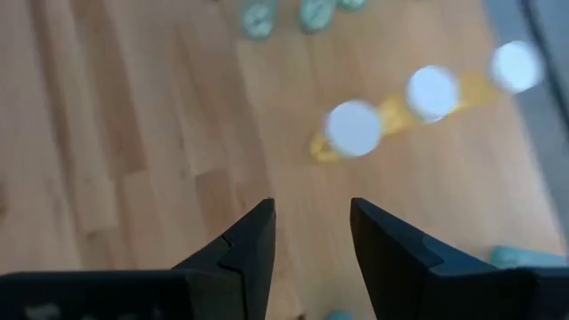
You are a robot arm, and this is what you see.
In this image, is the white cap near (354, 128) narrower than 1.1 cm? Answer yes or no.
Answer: No.
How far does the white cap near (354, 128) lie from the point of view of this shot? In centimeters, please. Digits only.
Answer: 13.3
